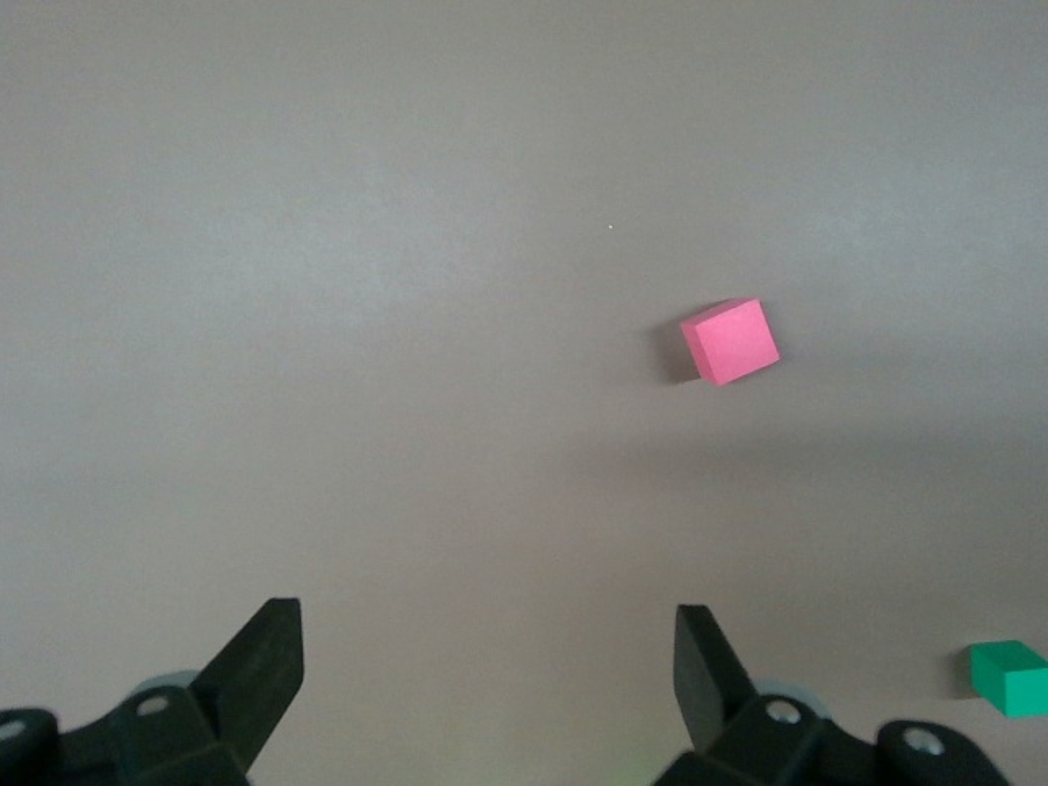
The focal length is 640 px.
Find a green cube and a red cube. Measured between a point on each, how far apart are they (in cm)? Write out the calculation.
Green cube: pixel (1012, 678), depth ~ 61.3 cm
Red cube: pixel (731, 341), depth ~ 55.7 cm
Gap in the image plane ~ 43.6 cm
Depth gap = 61.3 - 55.7 = 5.6 cm
Total distance = sqrt(gap in the image plane**2 + depth gap**2) = sqrt(43.6**2 + 5.6**2) = 44.0 cm
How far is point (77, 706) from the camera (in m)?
0.70
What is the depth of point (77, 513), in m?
0.66
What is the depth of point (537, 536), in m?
0.65
